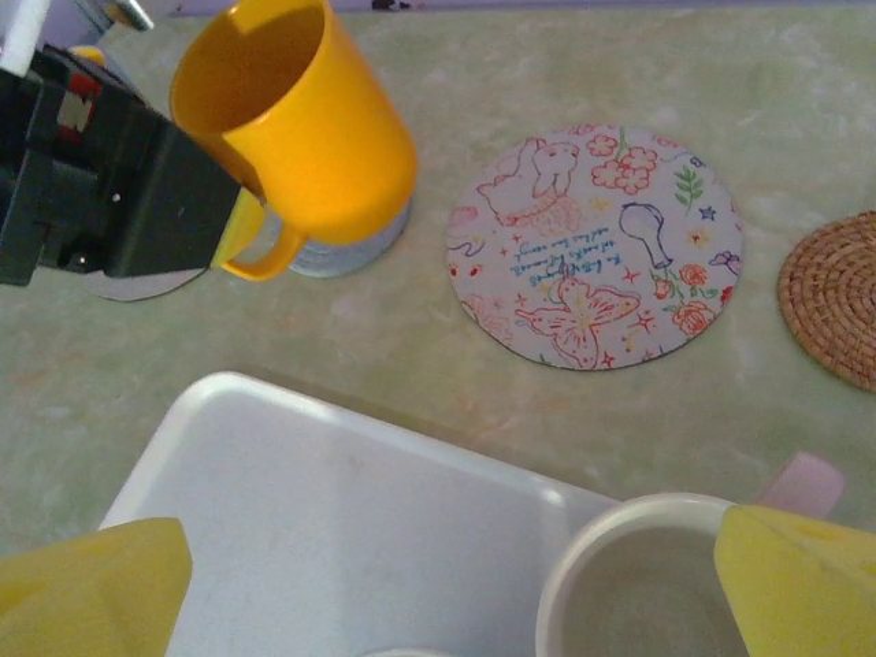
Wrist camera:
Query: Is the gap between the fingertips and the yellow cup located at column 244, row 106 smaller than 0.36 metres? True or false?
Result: True
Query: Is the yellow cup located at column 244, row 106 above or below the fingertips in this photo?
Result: In the photo, the yellow cup located at column 244, row 106 is above the fingertips.
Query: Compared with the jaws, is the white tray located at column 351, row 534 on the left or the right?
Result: Pretty sure it's left.
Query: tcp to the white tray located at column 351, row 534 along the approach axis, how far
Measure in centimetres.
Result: That'd be 13.5 centimetres.
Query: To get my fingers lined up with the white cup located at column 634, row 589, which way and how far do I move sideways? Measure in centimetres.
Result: About 8.0 centimetres to the right, I think.
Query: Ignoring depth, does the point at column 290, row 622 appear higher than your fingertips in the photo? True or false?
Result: False.
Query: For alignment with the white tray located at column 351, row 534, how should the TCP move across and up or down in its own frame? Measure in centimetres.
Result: Move the gripper 4.9 centimetres to the left and 13.8 centimetres down.
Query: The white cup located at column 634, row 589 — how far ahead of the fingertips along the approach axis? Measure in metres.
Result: 0.088 metres or so.
